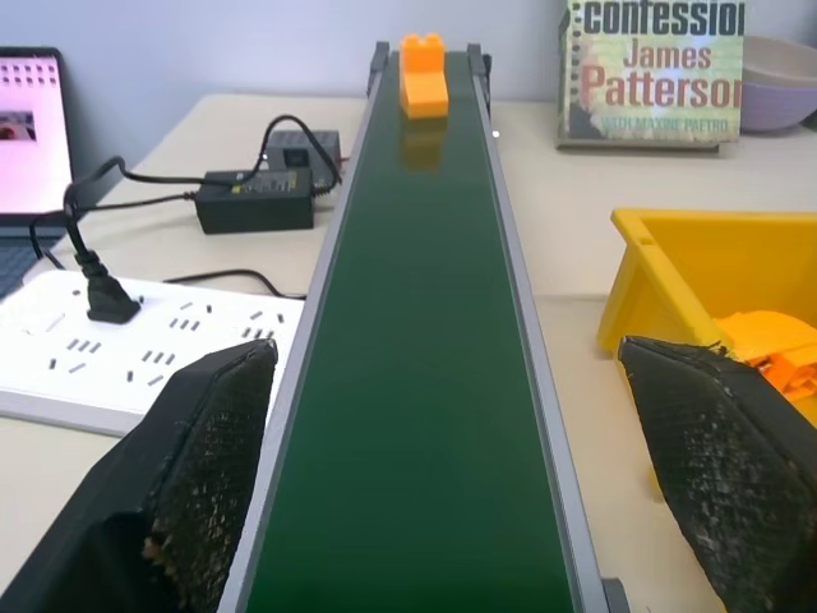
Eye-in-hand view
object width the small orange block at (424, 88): 3.4 cm
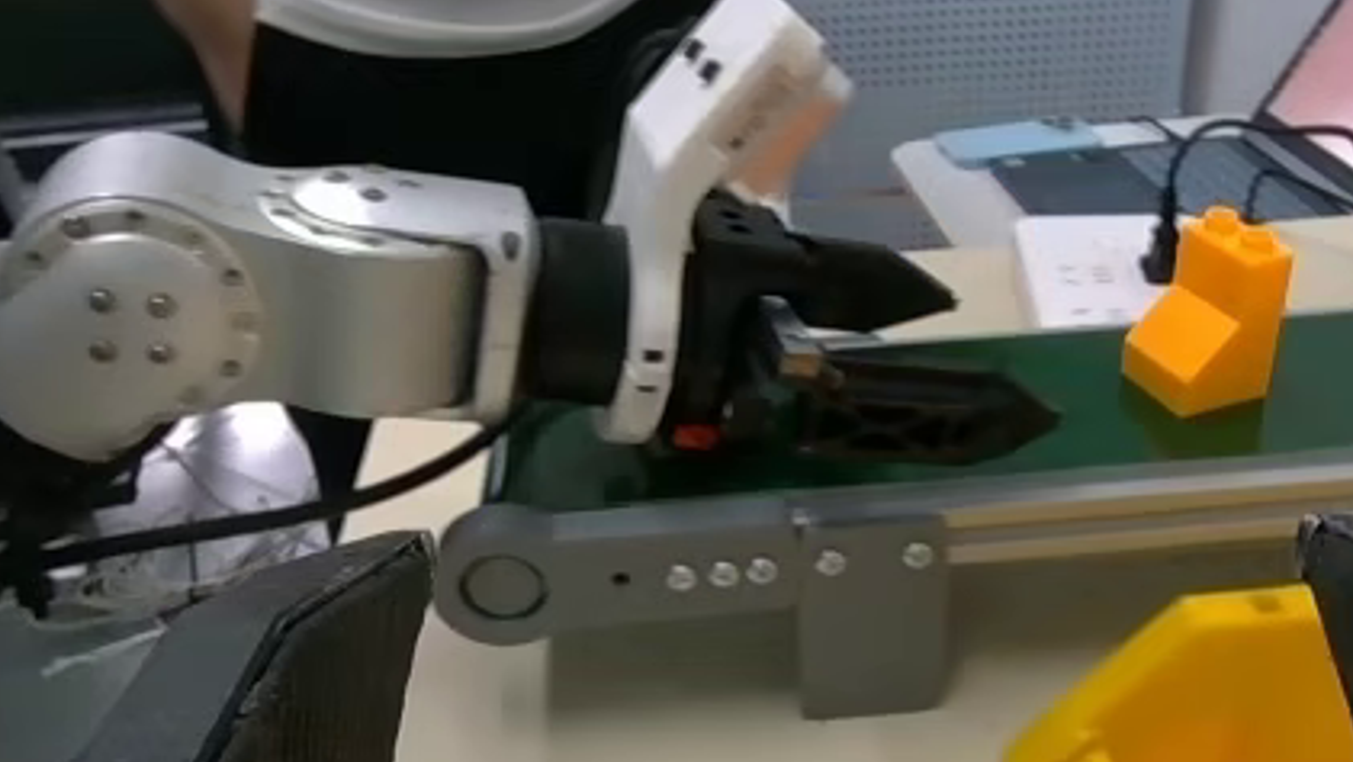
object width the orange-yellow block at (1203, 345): 3.5 cm
